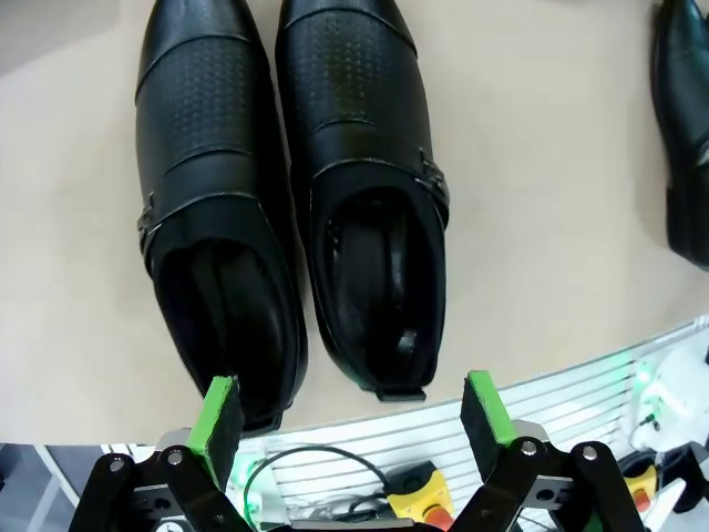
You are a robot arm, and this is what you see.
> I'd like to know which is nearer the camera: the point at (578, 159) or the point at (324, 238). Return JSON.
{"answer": "point at (324, 238)"}
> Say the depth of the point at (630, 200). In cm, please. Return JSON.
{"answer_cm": 29.8}
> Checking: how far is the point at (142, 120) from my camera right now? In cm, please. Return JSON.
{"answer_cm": 18.7}
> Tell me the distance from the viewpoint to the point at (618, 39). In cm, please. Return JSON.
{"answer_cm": 25.4}
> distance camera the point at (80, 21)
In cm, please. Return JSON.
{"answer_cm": 19.5}
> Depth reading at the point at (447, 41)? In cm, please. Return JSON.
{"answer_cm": 24.2}
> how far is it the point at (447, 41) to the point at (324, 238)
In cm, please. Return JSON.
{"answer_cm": 17.9}
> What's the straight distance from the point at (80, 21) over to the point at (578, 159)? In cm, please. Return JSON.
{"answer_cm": 39.4}
